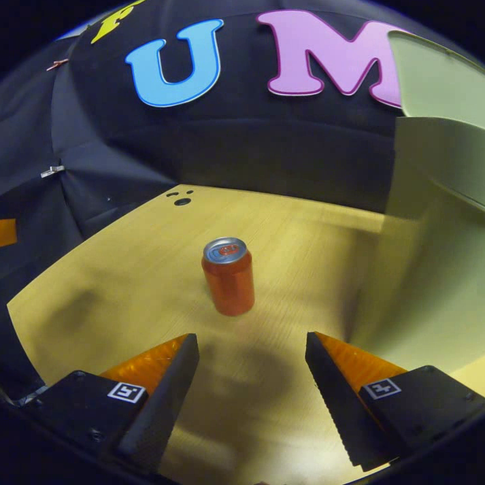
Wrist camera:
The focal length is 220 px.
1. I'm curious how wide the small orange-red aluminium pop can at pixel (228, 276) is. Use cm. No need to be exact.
6
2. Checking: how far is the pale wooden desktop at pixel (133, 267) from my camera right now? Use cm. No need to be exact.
43
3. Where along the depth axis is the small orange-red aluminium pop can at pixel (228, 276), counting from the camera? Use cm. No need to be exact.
26
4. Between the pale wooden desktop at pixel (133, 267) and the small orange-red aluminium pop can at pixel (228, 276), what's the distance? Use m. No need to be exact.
0.28
